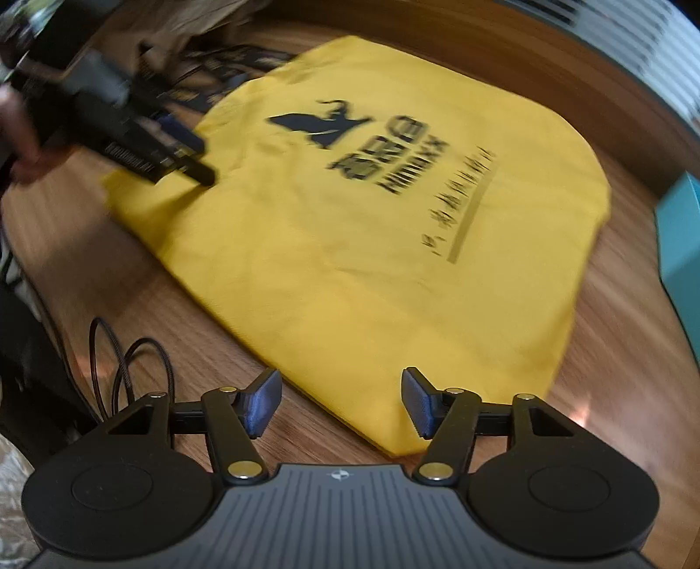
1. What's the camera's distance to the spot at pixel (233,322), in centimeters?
21.1 cm.
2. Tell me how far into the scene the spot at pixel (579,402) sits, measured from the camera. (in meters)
0.188 m.
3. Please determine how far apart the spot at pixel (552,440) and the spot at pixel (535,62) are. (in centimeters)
46.3 cm.
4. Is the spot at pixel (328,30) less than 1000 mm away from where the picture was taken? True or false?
True.
